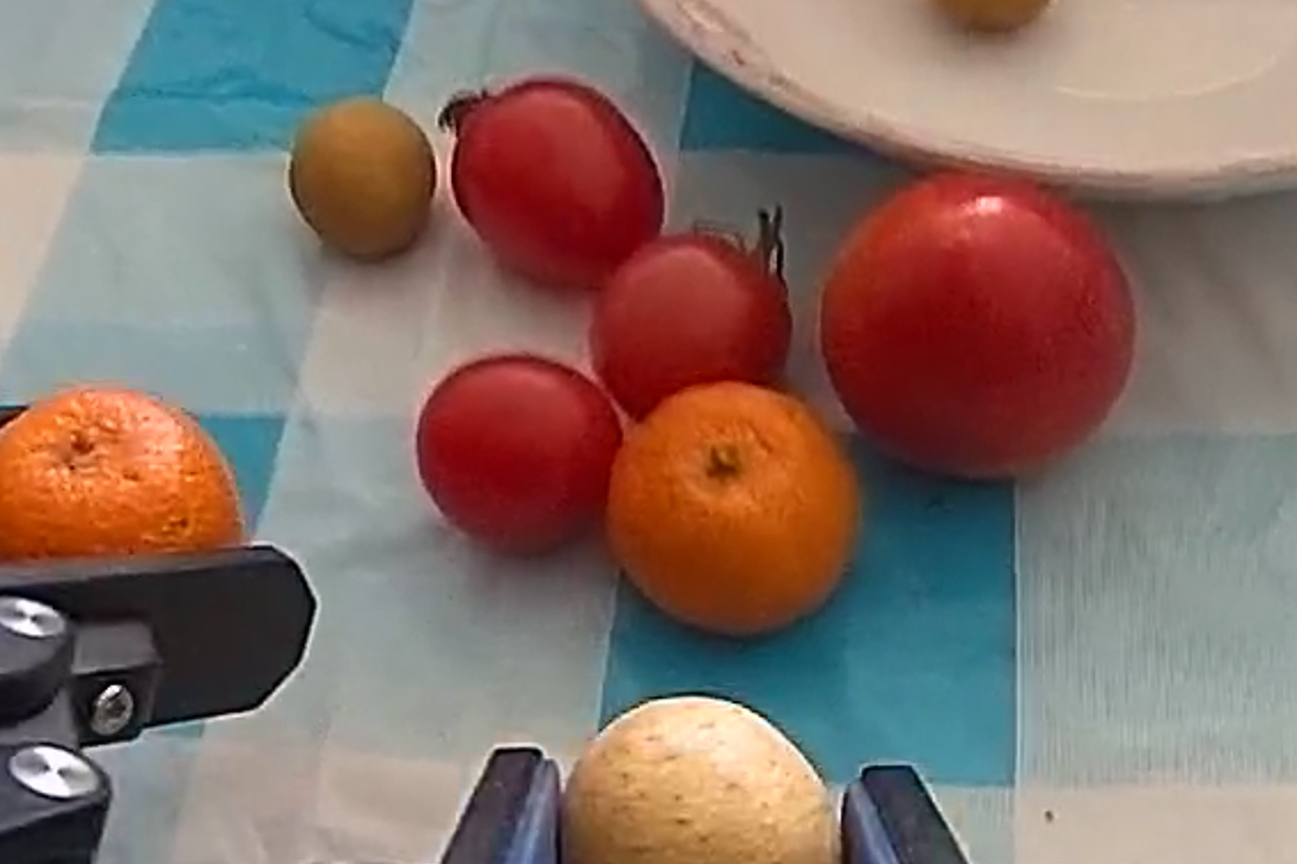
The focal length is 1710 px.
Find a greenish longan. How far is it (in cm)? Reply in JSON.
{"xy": [363, 179], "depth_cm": 27.0}
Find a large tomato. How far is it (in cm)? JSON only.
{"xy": [977, 319], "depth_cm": 21.8}
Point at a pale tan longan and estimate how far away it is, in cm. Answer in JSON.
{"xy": [697, 849], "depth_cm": 12.4}
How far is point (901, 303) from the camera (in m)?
0.222
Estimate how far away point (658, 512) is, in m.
0.220
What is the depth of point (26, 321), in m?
0.279
